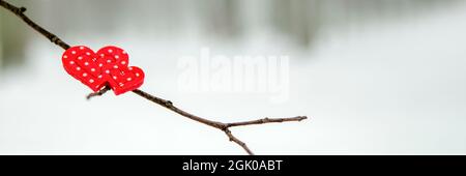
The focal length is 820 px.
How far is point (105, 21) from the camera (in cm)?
60.0
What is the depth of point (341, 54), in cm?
60.2
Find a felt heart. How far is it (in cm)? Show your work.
Location: (103, 68)
Edge pixels: (62, 57), (143, 80)
Apparent span = √((143 - 62)² + (80 - 57)²) = 84 px
True span ≈ 5.3 cm
Depth = focal length · true span / apparent span = 820 · 5.3 / 84 = 51.7 cm
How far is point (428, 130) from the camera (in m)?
0.589
